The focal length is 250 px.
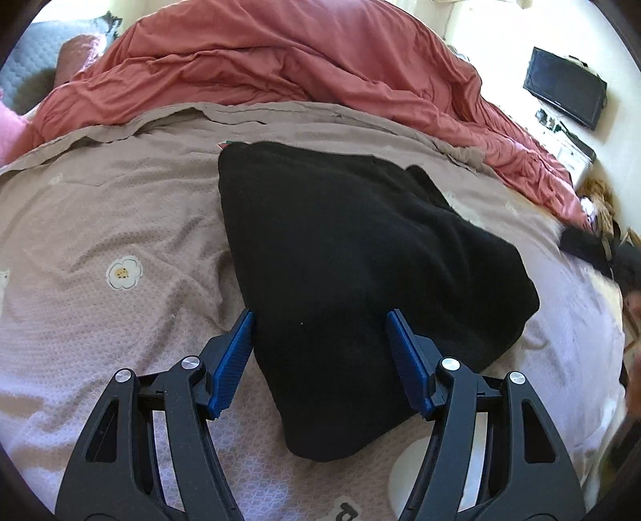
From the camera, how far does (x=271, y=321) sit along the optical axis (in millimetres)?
107

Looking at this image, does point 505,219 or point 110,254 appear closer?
point 110,254

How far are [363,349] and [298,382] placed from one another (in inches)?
1.27

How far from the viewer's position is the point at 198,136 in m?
0.317

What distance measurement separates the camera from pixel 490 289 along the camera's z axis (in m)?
0.133

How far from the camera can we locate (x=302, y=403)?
0.306 feet

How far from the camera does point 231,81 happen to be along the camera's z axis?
15.62 inches

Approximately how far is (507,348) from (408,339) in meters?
0.119

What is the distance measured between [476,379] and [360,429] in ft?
0.176

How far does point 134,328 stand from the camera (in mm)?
118

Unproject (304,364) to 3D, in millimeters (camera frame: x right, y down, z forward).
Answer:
(-7, 46, 98)

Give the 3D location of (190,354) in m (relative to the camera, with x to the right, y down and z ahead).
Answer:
(-0.075, 0.057, 0.121)

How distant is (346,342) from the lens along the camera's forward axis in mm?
102

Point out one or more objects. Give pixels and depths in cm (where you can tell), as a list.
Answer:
- beige printed bedsheet [119, 225]: 17.3 cm
- rumpled red duvet [279, 60]: 40.2 cm
- dark screen [564, 92]
- black garment [361, 256]: 12.6 cm

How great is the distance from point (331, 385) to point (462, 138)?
0.621m

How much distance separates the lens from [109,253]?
0.150m

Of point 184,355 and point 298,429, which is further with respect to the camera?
point 184,355

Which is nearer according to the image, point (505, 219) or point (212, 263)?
point (212, 263)
